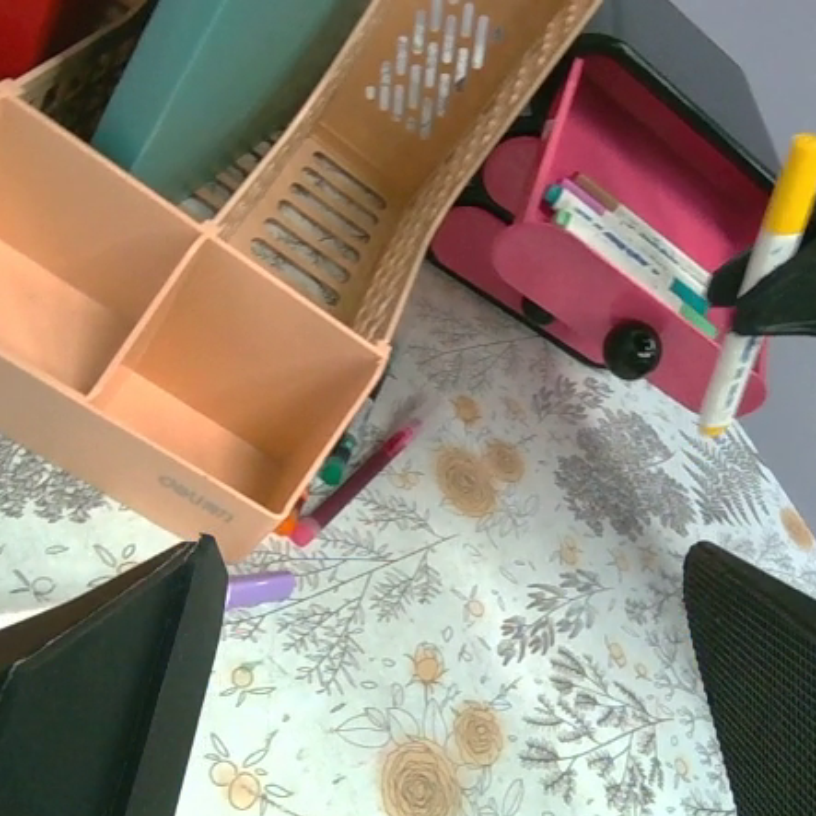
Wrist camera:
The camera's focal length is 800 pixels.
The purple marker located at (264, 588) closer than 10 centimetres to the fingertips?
No.
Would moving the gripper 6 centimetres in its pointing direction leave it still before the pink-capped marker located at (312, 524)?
Yes.
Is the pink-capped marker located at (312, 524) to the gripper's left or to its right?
Left.
